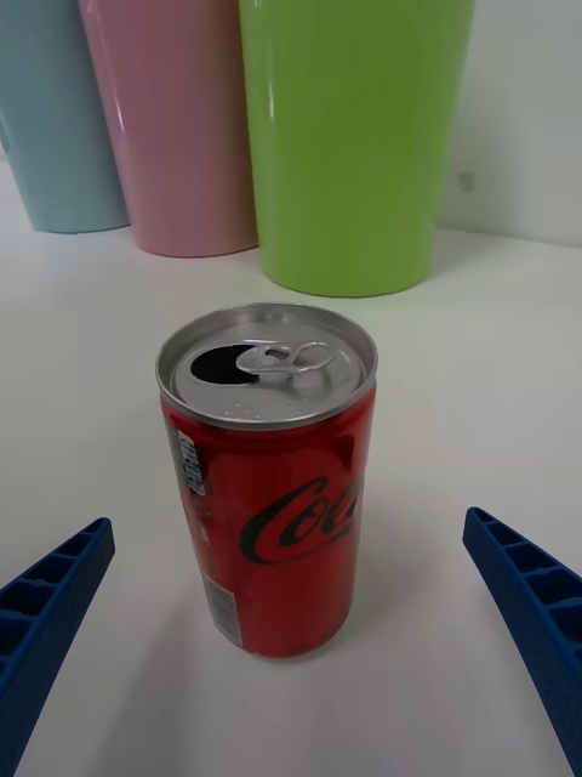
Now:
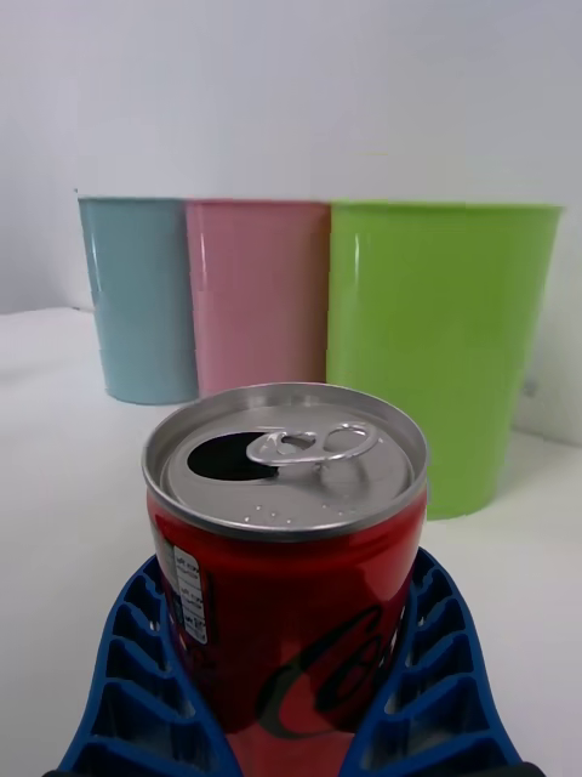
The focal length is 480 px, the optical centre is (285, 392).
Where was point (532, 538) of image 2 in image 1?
[457, 307]
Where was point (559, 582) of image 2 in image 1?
[476, 335]
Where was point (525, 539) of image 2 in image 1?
[450, 309]
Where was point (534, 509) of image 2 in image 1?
[461, 286]
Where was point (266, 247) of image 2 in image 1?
[169, 12]
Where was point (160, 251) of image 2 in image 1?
[56, 42]
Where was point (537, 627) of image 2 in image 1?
[451, 367]
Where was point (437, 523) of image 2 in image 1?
[367, 303]
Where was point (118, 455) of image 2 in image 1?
[49, 278]
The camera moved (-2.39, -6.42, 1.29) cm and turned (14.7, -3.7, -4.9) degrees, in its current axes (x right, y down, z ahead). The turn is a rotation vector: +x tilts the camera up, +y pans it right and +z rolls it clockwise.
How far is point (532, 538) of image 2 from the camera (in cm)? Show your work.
Same point in image 1: (457, 307)
Lens distortion: small
With the camera's turn undone = (457, 307) rotated by (-14.7, 3.7, 4.9) degrees = (493, 447)
Disparity in y = 447 - 538 = -91 px
Pixels from centre = 447 - 392 = 55 px
Depth = (focal length · move down - pixels from centre · move ahead) / disparity = (480 · (-6.42) - 55 · 1.29) / (-91) = (-3081.6 - 70.95) / (-91) = -3152.55 / (-91) = 34.6 cm
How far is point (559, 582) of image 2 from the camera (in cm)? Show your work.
Same point in image 1: (476, 335)
Lens distortion: small
With the camera's turn undone = (476, 335) rotated by (-14.7, 3.7, 4.9) degrees = (513, 477)
Disparity in y = 477 - 582 = -105 px
Pixels from centre = 477 - 392 = 85 px
Depth = (focal length · move down - pixels from centre · move ahead) / disparity = (480 · (-6.42) - 85 · 1.29) / (-105) = (-3081.6 - 109.65) / (-105) = -3191.25 / (-105) = 30.4 cm
